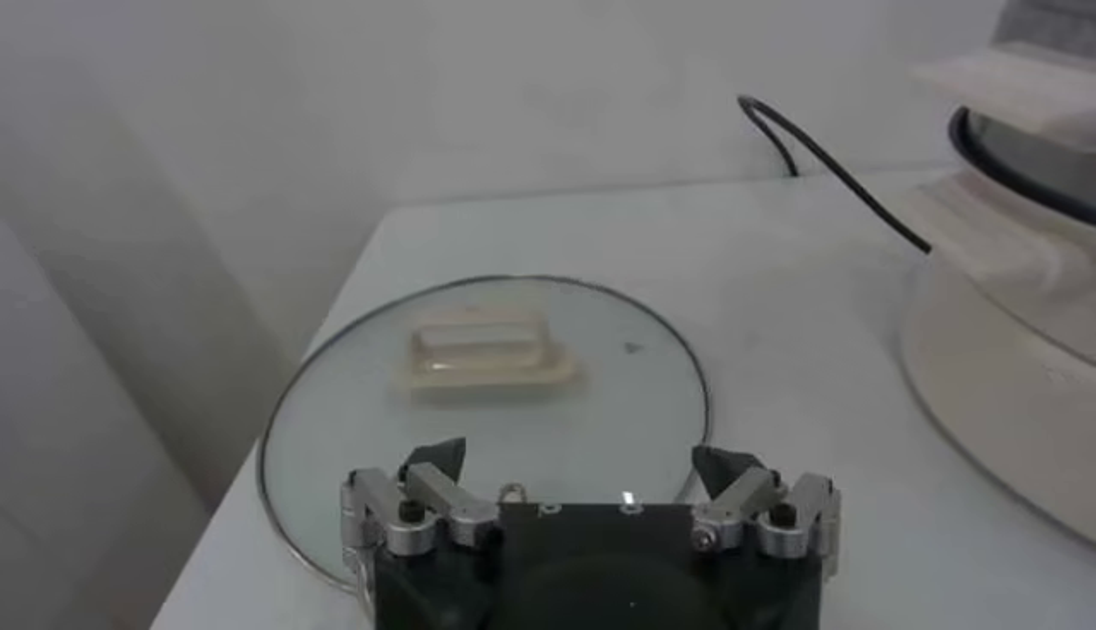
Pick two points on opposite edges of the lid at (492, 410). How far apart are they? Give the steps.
Physical span ≈ 28.1 cm
Edges: (258, 473), (695, 357)
Apparent span = √((695 − 258)² + (473 − 357)²) = 452 px
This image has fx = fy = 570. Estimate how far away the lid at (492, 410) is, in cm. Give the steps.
Distance = focal length × physical span / apparent span = 570 × 28.1 / 452 = 35.4 cm
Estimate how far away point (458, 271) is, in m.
0.51
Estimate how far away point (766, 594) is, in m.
0.13
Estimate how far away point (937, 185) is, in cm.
27.1
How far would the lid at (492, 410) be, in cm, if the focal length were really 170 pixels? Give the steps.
Distance = focal length × physical span / apparent span = 170 × 28.1 / 452 = 10.6 cm
